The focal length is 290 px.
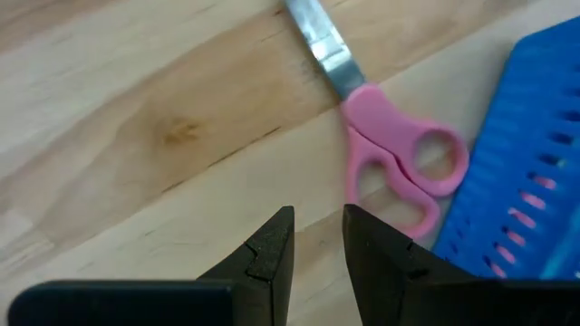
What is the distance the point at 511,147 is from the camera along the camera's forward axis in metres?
0.111

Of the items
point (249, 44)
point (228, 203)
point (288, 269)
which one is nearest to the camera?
point (288, 269)

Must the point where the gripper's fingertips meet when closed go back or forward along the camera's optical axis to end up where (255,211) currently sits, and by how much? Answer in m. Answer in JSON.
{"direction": "forward", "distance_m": 0.022}

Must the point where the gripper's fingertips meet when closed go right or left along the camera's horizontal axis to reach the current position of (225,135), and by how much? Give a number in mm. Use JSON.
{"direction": "left", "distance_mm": 37}

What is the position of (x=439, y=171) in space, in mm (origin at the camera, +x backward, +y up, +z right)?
(-139, -3, 70)

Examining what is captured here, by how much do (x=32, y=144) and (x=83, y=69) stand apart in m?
0.035

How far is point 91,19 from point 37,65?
0.025 metres

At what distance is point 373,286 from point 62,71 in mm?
122

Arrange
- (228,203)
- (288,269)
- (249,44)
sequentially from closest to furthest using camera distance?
(288,269)
(249,44)
(228,203)

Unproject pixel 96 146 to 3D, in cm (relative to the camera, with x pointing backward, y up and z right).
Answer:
(-11.1, 0.7, -7.5)

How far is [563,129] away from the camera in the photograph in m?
0.092

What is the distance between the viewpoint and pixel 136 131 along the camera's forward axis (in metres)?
0.112

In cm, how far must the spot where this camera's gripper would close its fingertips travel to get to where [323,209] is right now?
2.7

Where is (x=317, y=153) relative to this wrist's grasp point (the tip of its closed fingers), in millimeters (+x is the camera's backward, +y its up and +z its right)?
(-17, 24, 1)

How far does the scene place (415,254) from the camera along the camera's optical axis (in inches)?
2.64

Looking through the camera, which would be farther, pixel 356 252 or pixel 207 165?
pixel 207 165

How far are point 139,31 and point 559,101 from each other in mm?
142

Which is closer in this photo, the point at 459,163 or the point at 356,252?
the point at 356,252

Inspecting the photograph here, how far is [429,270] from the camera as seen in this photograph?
6.0 cm

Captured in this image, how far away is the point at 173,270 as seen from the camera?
0.444 feet

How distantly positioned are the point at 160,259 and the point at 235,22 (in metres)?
0.106

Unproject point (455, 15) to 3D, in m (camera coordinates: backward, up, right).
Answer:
(-0.115, 0.059, 0.064)

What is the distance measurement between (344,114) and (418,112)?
0.113 ft

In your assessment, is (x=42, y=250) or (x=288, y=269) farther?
(x=42, y=250)

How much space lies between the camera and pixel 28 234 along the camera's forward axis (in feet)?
0.390

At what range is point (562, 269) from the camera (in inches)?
3.45

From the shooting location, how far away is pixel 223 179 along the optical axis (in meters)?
0.124
